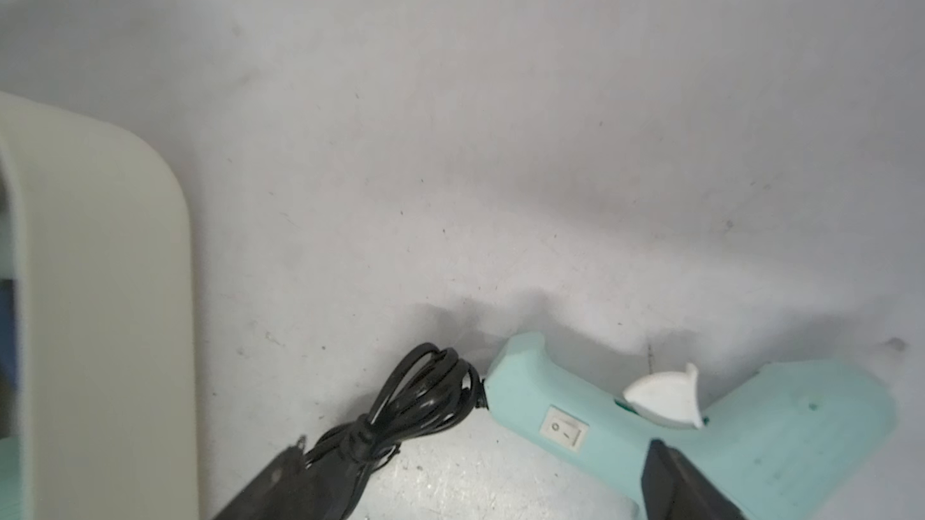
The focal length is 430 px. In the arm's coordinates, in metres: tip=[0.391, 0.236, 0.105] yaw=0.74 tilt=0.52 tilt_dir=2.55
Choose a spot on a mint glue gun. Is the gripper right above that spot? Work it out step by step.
Mint glue gun: at (748, 441)
Going straight down, the gripper lands at: (507, 381)
Gap right in the picture ≈ 0.081 m
Gap up in the picture ≈ -0.014 m
Picture right, in the arm's axes = (cos(yaw), sin(yaw)) = (cos(0.74), sin(0.74)) = (0.738, 0.674)
Picture up, in the arm's axes = (-sin(yaw), cos(yaw)) = (-0.674, 0.738)
Move = gap right × picture right + gap up × picture up = 0.081 × (0.738, 0.674) + (-0.014) × (-0.674, 0.738) = (0.069, 0.044) m
Goal = tip + move = (0.391, 0.236) + (0.069, 0.044) = (0.460, 0.280) m
Length of the move = √(0.069² + 0.044²) = 0.082 m
Lined up (within 0.02 m)? 0.082 ≥ 0.02, so no
